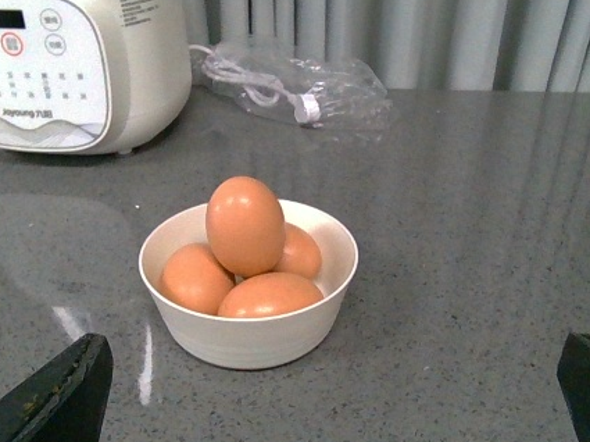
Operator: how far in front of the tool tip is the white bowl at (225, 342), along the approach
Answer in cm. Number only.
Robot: 13.0
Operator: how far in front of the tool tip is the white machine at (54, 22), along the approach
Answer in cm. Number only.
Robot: 37.4
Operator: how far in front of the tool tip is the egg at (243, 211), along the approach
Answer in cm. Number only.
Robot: 17.3
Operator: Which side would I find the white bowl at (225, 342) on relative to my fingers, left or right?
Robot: left
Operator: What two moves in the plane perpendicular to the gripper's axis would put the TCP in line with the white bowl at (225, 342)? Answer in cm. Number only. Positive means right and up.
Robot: -3.5, -11.6
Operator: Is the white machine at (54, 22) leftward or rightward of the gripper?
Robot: left
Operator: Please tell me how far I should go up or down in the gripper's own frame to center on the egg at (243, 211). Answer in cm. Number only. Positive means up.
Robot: -6.6
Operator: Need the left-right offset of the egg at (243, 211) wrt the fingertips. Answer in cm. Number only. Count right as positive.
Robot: -2.7
